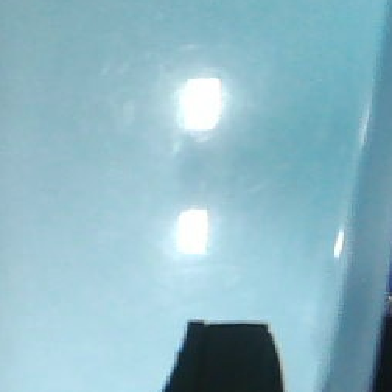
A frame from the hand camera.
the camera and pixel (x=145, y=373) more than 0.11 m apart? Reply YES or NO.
YES
